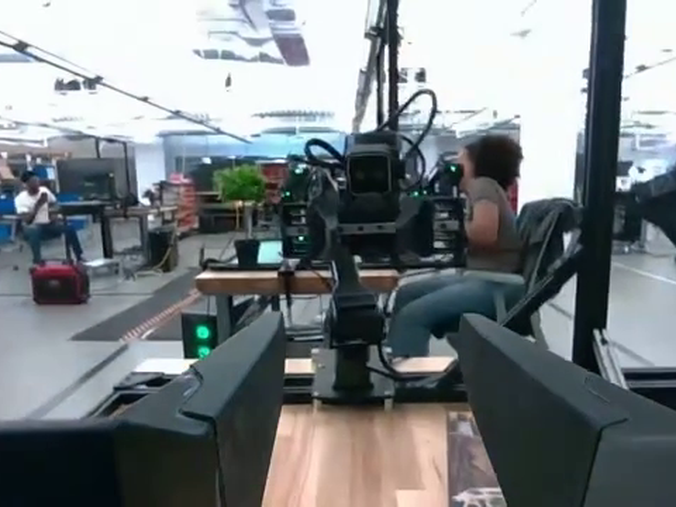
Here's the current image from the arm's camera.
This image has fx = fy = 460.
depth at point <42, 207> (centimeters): 514.2
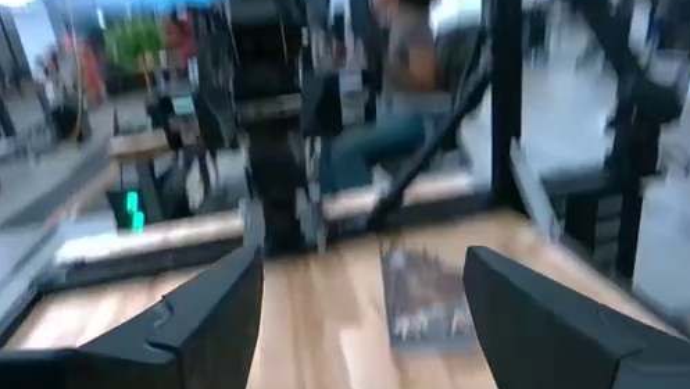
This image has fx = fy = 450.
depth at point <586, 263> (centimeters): 56.4
